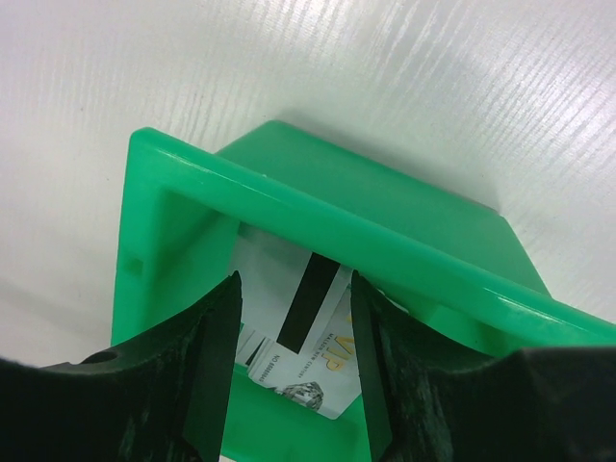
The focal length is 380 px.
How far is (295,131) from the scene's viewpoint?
0.474 ft

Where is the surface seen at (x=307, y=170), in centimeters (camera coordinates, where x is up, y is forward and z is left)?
(2.0, 12.0, 0.1)

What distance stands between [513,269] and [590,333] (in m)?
0.030

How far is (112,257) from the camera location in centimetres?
19.9

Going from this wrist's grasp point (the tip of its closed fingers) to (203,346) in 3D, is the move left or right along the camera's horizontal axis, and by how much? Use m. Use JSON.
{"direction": "left", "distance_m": 0.022}

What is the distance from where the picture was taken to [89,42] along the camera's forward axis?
0.487 feet

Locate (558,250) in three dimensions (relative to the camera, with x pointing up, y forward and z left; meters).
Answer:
(-0.007, 0.150, -0.100)

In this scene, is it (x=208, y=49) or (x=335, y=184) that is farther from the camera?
(x=208, y=49)

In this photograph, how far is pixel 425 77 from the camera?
0.430ft

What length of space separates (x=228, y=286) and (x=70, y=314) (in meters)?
0.155

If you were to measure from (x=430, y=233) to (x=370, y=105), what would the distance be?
0.055m

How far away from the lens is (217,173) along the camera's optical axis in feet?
0.292

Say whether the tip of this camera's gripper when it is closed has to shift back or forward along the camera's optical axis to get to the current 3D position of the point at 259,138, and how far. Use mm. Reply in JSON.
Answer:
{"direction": "back", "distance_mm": 21}

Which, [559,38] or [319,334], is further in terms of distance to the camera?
[319,334]

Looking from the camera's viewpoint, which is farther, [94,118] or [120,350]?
[94,118]

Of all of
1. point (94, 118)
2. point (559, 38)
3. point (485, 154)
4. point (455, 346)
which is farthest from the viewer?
point (94, 118)

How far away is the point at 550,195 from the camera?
0.463 ft

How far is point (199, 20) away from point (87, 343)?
0.205 metres

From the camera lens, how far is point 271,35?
0.134 meters

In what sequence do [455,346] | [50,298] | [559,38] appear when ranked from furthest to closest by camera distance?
[50,298], [559,38], [455,346]

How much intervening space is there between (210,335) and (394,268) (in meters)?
0.053

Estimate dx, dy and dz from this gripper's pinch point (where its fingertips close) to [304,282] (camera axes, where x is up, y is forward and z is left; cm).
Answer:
(-0.3, 2.2, -0.3)

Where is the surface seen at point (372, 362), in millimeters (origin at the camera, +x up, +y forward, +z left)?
(-35, 103, -17)

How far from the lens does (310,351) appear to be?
192 mm

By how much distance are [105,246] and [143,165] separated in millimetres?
127

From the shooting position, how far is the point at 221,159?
0.092 m

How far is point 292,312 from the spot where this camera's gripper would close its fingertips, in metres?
0.037
